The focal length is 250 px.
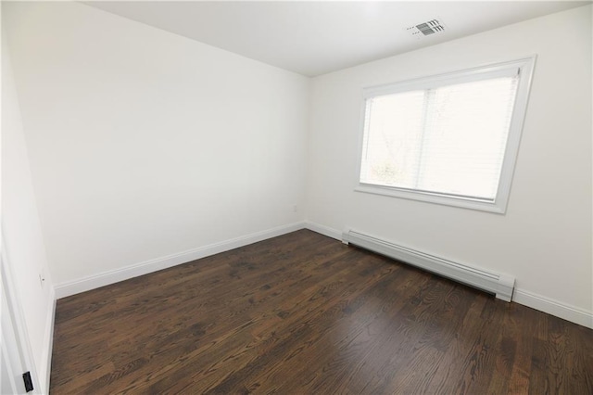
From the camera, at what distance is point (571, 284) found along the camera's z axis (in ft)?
6.97

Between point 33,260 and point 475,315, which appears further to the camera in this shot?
point 475,315

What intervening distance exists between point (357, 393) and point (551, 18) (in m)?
3.21

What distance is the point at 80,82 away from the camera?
82.3 inches

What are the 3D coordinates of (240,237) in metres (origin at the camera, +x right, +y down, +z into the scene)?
(-0.80, 0.57, 3.52)

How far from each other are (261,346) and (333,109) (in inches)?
127

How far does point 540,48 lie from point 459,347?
100 inches

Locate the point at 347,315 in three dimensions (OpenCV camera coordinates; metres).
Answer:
(0.44, 1.02, 2.13)

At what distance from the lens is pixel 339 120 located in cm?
372

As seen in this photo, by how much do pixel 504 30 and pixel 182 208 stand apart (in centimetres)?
369

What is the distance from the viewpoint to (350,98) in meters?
3.54

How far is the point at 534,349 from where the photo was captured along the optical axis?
182 centimetres

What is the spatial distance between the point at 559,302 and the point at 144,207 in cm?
403

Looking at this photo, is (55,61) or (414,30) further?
(414,30)

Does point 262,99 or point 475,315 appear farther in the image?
point 262,99

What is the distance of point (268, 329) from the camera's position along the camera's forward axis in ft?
6.32

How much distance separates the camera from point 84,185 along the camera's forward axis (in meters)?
2.22

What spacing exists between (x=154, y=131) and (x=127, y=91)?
403mm

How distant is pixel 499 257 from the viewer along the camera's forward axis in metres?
2.46

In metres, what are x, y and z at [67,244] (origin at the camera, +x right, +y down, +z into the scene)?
(-2.04, 0.42, 2.20)

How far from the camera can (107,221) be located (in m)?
2.38

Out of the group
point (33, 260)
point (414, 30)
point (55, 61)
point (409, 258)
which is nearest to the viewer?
point (33, 260)

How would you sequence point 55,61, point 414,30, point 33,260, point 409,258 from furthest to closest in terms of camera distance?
point 409,258
point 414,30
point 55,61
point 33,260
